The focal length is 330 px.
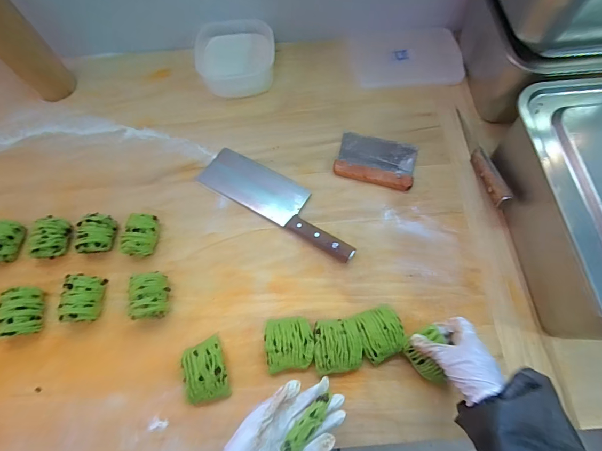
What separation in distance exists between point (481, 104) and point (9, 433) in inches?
37.88

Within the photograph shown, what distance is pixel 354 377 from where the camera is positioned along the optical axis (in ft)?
1.630

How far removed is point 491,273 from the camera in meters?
0.551

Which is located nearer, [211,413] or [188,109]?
[211,413]

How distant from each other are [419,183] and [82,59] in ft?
2.601

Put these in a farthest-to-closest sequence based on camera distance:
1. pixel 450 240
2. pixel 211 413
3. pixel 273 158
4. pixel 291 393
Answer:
1. pixel 273 158
2. pixel 450 240
3. pixel 211 413
4. pixel 291 393

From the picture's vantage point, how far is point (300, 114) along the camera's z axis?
2.245 ft

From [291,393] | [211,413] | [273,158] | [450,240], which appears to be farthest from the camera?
[273,158]

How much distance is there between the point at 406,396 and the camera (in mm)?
485

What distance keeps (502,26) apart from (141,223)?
2.298 feet

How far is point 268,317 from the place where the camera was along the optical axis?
53.3 centimetres

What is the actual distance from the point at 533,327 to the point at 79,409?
0.708 meters

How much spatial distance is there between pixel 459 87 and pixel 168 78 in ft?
2.037

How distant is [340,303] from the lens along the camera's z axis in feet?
1.756

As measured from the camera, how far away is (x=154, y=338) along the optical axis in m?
0.533

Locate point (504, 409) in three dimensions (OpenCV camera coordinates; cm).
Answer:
(21.4, 19.3, 34.8)

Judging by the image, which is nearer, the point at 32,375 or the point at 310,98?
the point at 32,375

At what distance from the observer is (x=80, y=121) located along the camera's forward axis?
696mm

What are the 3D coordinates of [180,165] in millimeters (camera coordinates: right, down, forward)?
(-235, -117, 644)

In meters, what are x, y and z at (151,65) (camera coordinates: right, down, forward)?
(-0.329, -0.354, 0.730)

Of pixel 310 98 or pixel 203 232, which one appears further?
pixel 310 98

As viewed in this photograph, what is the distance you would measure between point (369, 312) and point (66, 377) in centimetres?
47.6

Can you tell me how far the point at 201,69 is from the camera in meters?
0.666
